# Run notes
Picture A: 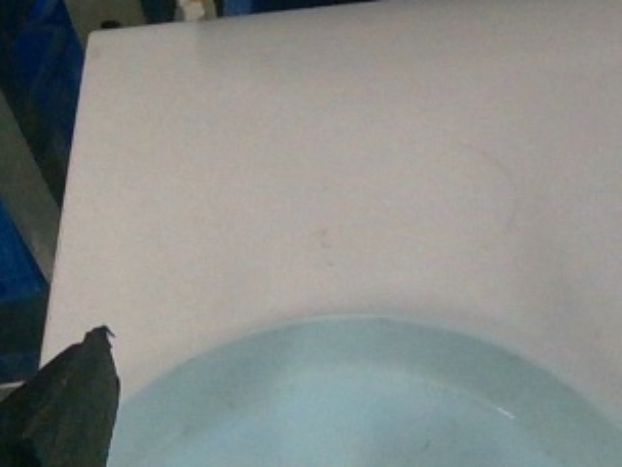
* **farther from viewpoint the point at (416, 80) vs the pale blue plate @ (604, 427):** the point at (416, 80)
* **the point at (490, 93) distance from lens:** 13 inches
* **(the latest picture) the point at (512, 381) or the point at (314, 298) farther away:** the point at (314, 298)
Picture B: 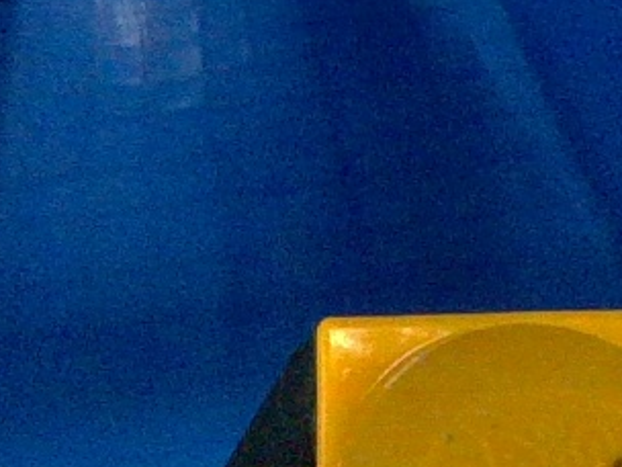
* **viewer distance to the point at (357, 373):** 3 inches
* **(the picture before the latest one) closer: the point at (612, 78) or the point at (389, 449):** the point at (389, 449)
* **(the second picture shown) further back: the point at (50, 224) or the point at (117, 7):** the point at (117, 7)
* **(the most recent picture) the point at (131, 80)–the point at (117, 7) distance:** 3 inches
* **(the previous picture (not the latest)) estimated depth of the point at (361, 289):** 11 inches
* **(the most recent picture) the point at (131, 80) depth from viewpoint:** 19 inches
